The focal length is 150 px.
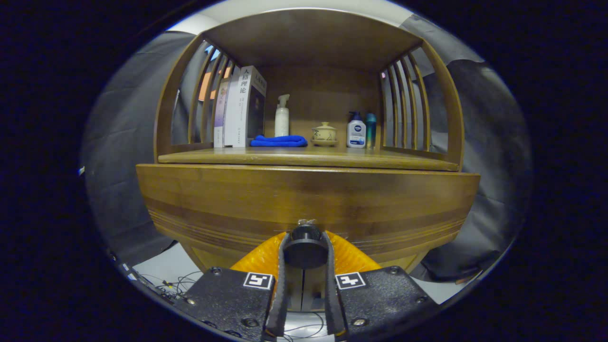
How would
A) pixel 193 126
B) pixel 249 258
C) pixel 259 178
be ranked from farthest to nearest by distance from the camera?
pixel 193 126
pixel 259 178
pixel 249 258

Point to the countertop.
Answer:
(308, 158)

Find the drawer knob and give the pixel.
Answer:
(305, 236)

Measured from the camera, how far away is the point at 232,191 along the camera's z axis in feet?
0.49

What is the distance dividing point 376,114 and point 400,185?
0.45 m

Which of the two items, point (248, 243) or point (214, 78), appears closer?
point (248, 243)

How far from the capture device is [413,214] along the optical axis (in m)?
0.15

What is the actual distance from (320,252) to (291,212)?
60 millimetres

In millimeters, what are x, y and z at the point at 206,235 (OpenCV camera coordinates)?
(-147, 104, 165)

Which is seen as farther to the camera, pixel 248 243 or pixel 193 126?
pixel 193 126

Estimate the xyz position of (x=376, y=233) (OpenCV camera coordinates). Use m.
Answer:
(0.084, 0.085, 0.161)

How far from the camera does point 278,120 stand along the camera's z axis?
0.46 m

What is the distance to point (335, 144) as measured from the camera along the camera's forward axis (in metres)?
0.45

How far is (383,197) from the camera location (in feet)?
0.49

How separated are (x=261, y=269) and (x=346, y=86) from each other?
60.7 centimetres

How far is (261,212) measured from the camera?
0.502 feet

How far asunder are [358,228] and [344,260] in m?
0.07

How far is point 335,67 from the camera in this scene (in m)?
0.44

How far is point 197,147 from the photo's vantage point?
0.962 ft
